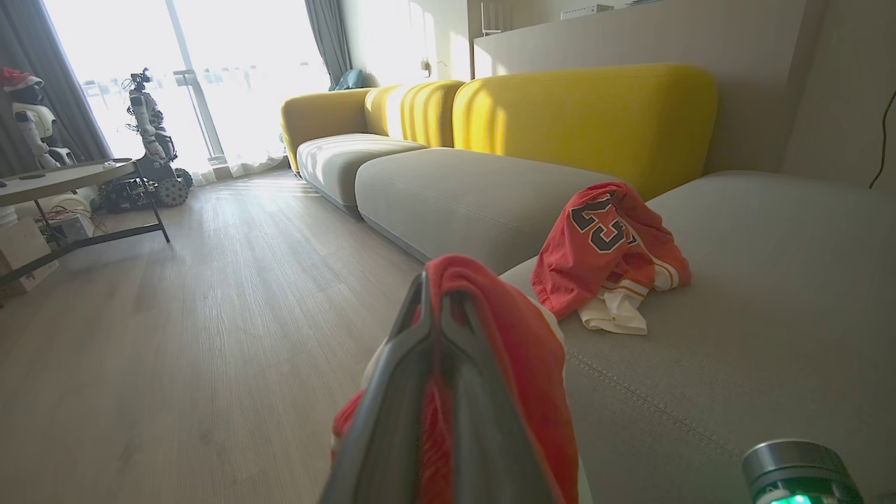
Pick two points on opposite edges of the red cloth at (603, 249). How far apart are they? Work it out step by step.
Real span ~ 14.8 cm
Edges: (587, 187), (613, 288)
Apparent span = sqrt((613 - 587)**2 + (288 - 187)**2) = 104 px
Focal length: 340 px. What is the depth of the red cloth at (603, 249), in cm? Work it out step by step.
Distance from the camera = focal length * real span / apparent span = 340 * 14.8 / 104 = 48.4 cm
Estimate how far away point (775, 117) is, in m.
0.980
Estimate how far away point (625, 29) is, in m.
1.297
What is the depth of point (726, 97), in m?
1.071
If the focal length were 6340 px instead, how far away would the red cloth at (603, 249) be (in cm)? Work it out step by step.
Distance from the camera = focal length * real span / apparent span = 6340 * 14.8 / 104 = 902.2 cm
